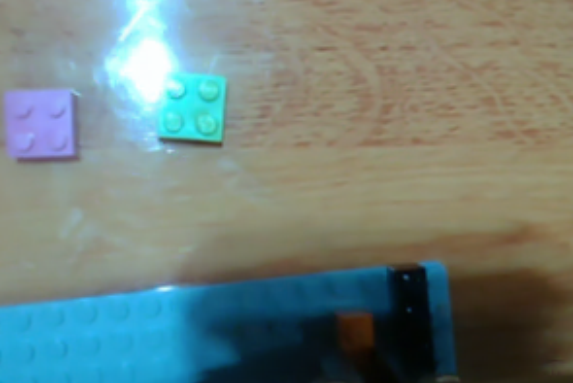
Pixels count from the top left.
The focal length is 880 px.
Question: After the wrist spins the camera half a turn around its viewing axis, where would the small pink brick at (39, 111) be relative to the green brick at (195, 96): right or left?
Options: right | left
Answer: right

Question: To stop the small pink brick at (39, 111) from being pushed sideways into the green brick at (195, 96), which side of the small pink brick at (39, 111) should a stopper go on, right or left, as the camera sees it?
Options: left | right
Answer: right

